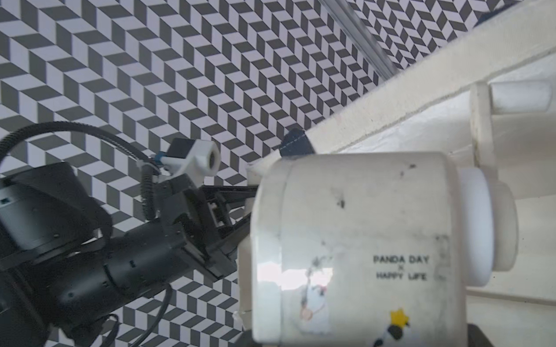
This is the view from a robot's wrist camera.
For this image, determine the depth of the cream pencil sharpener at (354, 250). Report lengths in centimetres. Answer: Approx. 7.3 cm
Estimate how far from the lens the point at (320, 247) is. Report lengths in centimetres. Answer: Approx. 7.5 cm
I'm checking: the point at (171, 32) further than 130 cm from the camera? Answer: No
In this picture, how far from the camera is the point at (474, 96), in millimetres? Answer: Approx. 97 mm
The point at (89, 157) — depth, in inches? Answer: Approx. 20.5 in
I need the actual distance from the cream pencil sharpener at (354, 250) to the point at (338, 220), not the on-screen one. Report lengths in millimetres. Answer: Approx. 8 mm
